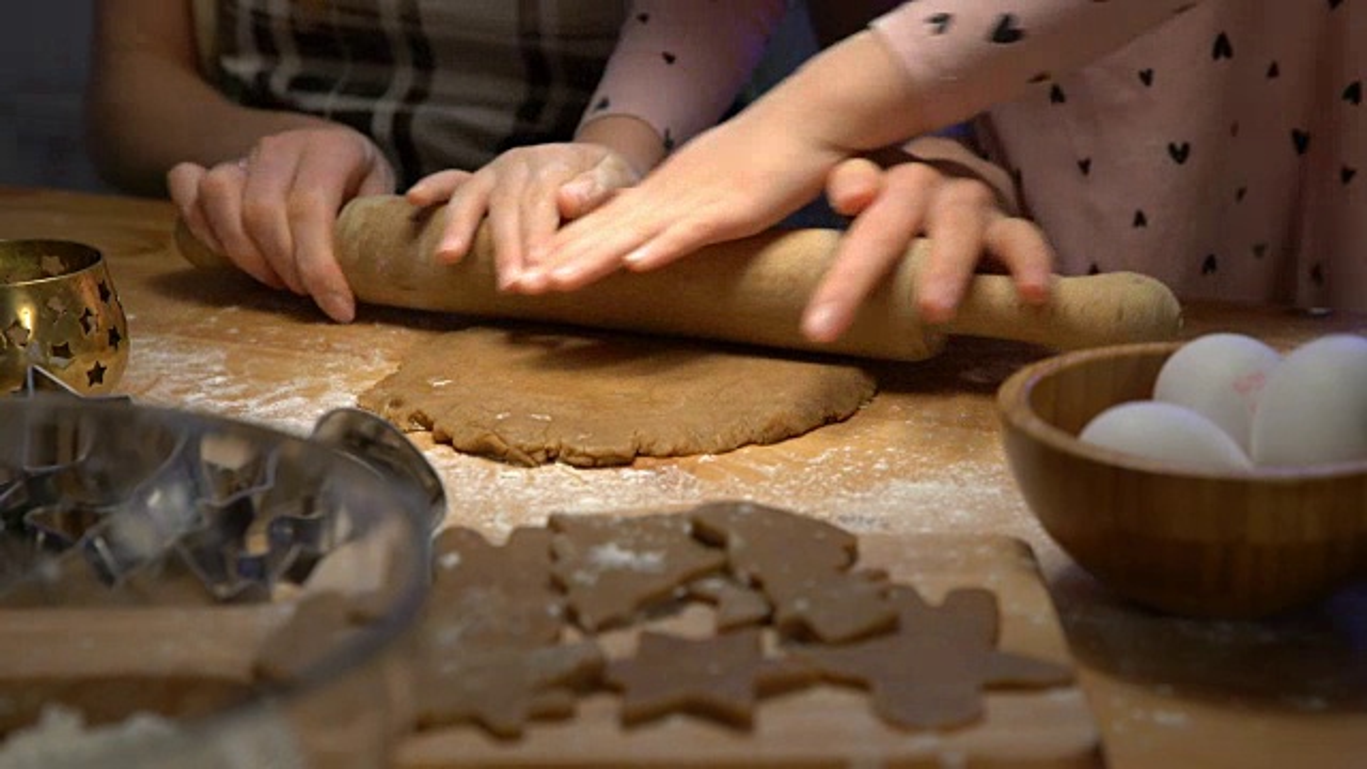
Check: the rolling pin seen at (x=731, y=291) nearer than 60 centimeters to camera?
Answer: No.
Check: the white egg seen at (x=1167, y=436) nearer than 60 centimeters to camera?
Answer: No.
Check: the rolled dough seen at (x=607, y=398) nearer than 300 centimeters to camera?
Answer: Yes.
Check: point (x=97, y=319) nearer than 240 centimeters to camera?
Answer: Yes.
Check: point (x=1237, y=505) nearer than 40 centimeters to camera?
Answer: No.
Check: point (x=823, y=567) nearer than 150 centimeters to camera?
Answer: Yes.
